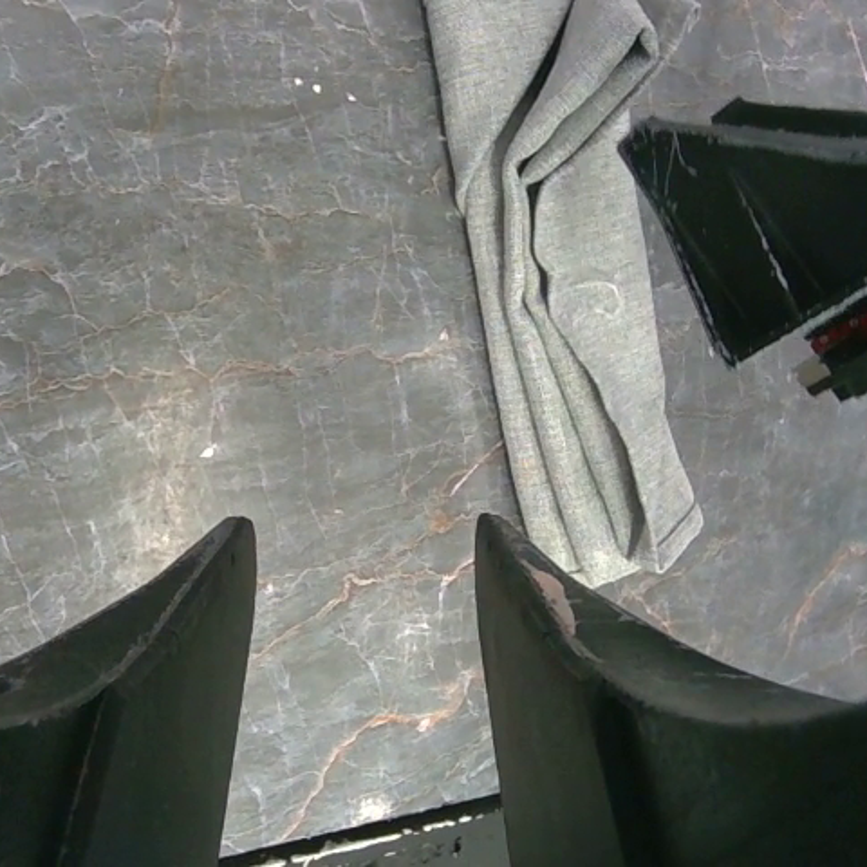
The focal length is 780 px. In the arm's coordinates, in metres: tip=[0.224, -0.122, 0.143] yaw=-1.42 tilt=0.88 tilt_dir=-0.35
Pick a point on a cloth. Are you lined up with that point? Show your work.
Cloth: at (542, 62)
Going straight down, the gripper lands at: (166, 443)
Error right in the picture ~ 0.136 m
Error up in the picture ~ 0.134 m
Picture right, in the arm's axes = (cos(yaw), sin(yaw)) = (cos(-1.42), sin(-1.42)) = (0.150, -0.989)
Picture up, in the arm's axes = (-sin(yaw), cos(yaw)) = (0.989, 0.150)
Move = error right * picture right + error up * picture up = 0.136 * (0.150, -0.989) + 0.134 * (0.989, 0.150) = (0.153, -0.114) m
Goal = tip + move = (0.224, -0.122) + (0.153, -0.114) = (0.377, -0.236) m
Length of the move = sqrt(0.153**2 + (-0.114)**2) = 0.191 m
Lined up (within 0.02 m)? 0.191 >= 0.02, so no
